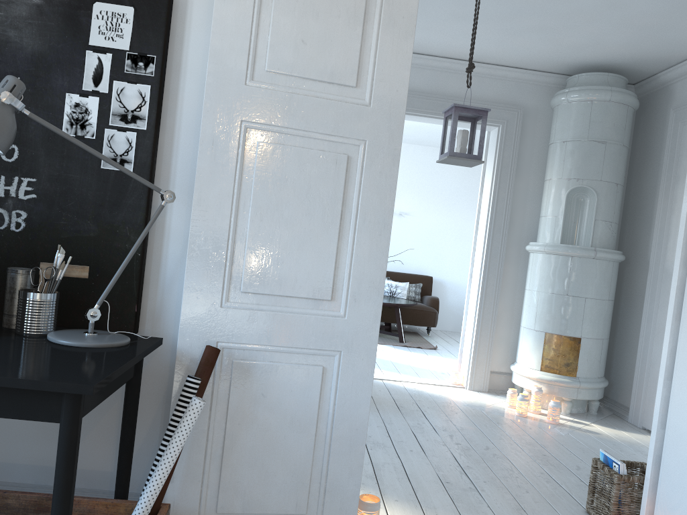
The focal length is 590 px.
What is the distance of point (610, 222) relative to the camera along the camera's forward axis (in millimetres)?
4733

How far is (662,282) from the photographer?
452cm

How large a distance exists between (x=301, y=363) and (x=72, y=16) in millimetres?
1370

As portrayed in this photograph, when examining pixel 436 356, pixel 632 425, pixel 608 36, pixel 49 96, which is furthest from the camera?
pixel 436 356

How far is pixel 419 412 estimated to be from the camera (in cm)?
428

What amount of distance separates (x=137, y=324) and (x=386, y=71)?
3.96ft

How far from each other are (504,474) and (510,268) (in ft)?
7.86

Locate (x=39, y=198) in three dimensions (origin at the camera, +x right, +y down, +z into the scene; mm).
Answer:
(-1005, -233, 1969)

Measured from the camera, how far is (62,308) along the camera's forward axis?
1.99m

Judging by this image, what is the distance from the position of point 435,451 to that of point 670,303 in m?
1.58

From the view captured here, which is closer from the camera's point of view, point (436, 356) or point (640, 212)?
point (640, 212)

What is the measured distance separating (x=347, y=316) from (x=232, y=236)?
0.47 meters

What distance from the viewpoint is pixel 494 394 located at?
5.17 metres

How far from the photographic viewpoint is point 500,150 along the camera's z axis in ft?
16.9

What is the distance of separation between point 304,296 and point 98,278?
693 millimetres

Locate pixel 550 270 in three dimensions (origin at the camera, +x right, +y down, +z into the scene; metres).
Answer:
(1.66, 0.02, 4.77)

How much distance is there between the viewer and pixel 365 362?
80.6 inches

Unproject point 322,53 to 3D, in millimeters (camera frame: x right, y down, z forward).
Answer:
(-69, -705, 1949)

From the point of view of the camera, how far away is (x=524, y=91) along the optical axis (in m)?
5.19

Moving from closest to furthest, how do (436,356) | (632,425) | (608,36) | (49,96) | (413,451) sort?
(49,96)
(413,451)
(608,36)
(632,425)
(436,356)

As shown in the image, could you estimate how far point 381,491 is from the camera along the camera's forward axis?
2816mm

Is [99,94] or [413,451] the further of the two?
[413,451]

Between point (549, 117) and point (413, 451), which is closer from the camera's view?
point (413, 451)
